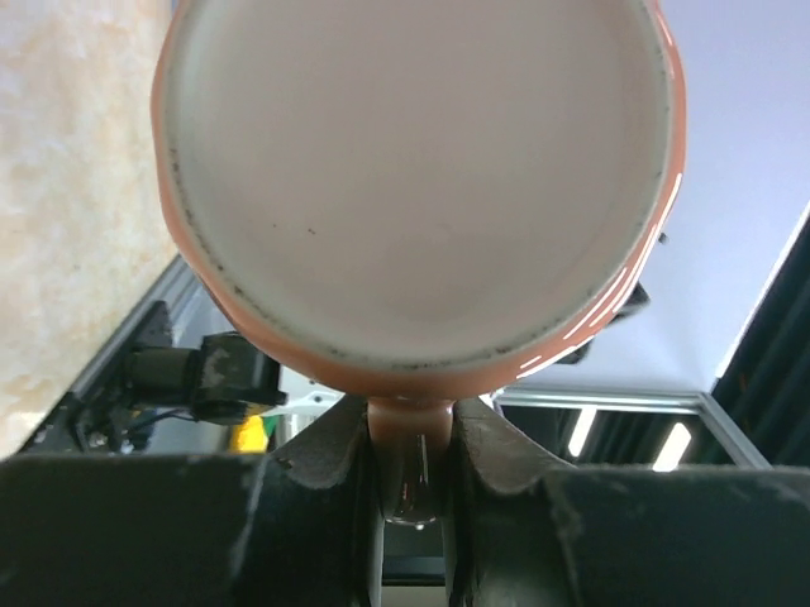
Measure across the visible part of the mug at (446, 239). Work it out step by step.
Physical size ≈ 6.8 cm
Opposite edges: (174, 239), (656, 239)
Size in pixels = 656 - 174 = 482 px
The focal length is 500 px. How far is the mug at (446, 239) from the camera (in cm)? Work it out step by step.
Depth = focal length × physical size / size in pixels = 500 × 6.8 / 482 = 7.1 cm
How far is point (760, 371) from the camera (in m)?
2.32
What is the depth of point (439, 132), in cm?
7.1
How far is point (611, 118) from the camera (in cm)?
7.1
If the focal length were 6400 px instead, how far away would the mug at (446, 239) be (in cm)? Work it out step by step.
Depth = focal length × physical size / size in pixels = 6400 × 6.8 / 482 = 90.3 cm
